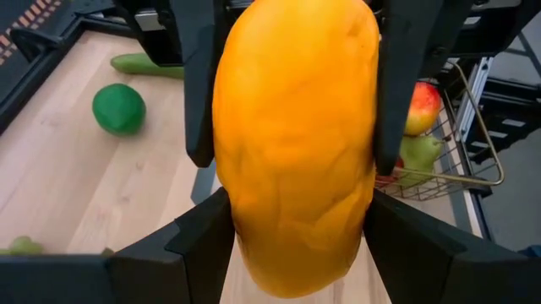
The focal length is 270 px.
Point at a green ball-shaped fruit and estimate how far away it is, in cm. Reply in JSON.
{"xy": [119, 108], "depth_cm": 37.2}
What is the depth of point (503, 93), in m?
0.567
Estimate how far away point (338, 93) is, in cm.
7.3
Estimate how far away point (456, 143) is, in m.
0.497
